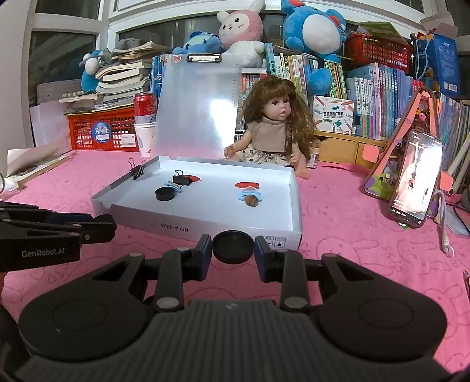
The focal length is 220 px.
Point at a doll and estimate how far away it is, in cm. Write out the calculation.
Pixel: (278, 135)
Endpoints: (243, 116), (313, 133)
Size in pixels = √((313 − 243)² + (133 − 116)²) = 72 px
Real size ≈ 17.9 cm
Depth = focal length × real size ÷ size in pixels = 220 × 17.9 ÷ 72 = 54.7 cm
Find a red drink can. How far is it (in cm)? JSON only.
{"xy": [144, 101], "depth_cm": 52.2}
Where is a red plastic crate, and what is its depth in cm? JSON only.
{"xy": [119, 121], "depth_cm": 62.5}
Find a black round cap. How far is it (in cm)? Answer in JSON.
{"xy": [232, 247], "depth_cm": 14.5}
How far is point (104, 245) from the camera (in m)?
0.243
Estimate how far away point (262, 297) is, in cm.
19.4
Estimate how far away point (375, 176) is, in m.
0.382
